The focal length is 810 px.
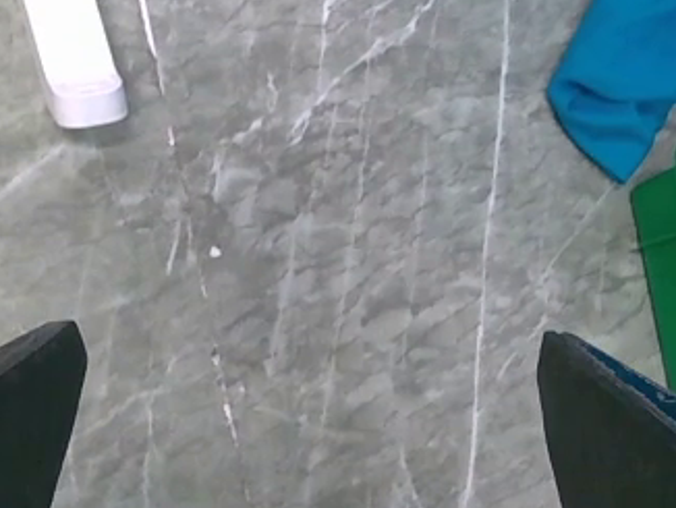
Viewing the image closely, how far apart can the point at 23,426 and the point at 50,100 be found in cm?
24.0

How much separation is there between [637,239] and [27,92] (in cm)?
32.8

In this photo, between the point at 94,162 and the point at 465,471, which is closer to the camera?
the point at 94,162

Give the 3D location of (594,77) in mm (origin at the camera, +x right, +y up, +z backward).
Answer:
(139, 96, -438)

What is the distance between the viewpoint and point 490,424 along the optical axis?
40.0 cm

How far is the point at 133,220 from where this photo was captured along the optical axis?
353mm

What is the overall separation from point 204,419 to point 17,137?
0.143m

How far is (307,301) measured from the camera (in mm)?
376

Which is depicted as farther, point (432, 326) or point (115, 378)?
point (432, 326)

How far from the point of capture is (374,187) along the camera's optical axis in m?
0.401

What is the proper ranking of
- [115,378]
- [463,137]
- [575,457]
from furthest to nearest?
[463,137]
[115,378]
[575,457]

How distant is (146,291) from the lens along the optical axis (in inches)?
13.73

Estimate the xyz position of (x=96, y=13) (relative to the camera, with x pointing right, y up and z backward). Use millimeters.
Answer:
(-102, 102, -343)

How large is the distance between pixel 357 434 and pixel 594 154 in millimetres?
204

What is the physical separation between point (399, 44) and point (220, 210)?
135 millimetres

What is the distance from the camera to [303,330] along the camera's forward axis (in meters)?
0.373

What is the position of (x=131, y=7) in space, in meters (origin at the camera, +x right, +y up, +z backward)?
(-0.095, 0.113, -0.371)

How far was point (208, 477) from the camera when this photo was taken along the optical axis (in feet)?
1.128

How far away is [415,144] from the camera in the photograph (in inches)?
16.35

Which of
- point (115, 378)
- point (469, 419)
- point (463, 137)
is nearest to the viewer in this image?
point (115, 378)

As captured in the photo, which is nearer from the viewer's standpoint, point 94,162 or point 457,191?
point 94,162

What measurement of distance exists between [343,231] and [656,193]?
178 millimetres

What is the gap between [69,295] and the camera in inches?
13.25
